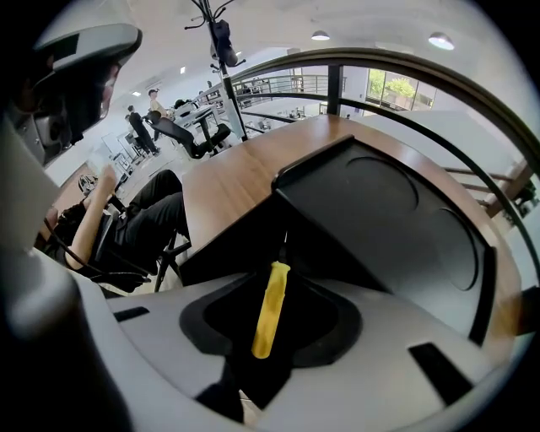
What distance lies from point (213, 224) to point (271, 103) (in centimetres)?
578.9

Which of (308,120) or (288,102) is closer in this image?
(308,120)

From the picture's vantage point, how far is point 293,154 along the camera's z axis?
10.86 inches

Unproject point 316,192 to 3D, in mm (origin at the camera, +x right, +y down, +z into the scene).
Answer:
(40, -19, 109)

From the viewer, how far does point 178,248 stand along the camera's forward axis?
90.0 cm

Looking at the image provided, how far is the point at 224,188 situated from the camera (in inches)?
9.58

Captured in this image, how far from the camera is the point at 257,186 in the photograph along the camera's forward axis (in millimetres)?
232

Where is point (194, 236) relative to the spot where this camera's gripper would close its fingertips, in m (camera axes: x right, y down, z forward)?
(-0.120, -0.015, 0.084)

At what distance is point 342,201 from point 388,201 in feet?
0.15

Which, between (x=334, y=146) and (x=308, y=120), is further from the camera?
(x=308, y=120)

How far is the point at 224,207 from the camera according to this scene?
0.21m

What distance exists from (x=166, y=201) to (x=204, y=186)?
16.66 inches

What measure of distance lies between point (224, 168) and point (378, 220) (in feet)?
1.00

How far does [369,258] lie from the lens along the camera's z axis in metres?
0.07

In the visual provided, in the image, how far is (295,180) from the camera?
121mm

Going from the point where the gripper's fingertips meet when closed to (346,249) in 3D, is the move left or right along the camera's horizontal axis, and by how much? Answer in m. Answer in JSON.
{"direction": "right", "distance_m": 0.057}

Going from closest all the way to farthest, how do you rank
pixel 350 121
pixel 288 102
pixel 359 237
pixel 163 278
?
pixel 359 237 < pixel 350 121 < pixel 163 278 < pixel 288 102

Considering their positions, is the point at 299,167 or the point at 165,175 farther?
the point at 165,175

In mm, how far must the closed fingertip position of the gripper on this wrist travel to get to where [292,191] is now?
79

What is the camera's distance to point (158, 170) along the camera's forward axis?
2.44m

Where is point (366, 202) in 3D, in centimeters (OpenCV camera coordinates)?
(8.1, -1.0, 9.4)

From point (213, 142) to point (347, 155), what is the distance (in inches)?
67.58

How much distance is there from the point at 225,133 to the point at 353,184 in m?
1.77

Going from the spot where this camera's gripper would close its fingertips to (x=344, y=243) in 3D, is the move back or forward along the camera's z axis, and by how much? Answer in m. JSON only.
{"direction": "back", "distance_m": 0.027}

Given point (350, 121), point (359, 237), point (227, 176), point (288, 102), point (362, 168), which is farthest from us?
point (288, 102)

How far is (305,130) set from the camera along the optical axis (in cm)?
35.5

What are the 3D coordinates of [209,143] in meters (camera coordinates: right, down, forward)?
(-0.746, -0.851, 1.335)
